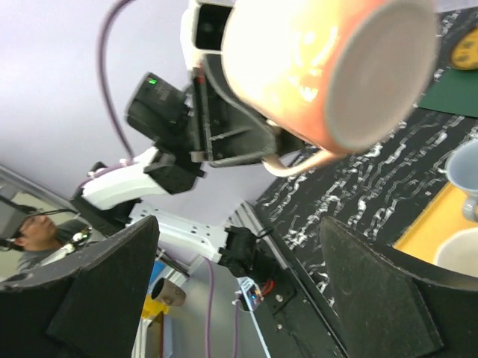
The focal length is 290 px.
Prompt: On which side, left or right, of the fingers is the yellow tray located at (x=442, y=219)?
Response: Right for the yellow tray located at (x=442, y=219).

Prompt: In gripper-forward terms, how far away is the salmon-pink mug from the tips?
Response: Estimated 3.2cm.

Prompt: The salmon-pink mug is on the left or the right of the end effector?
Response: Confirmed: right.

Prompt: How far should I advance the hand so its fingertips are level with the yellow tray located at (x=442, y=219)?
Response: 16.3cm forward.

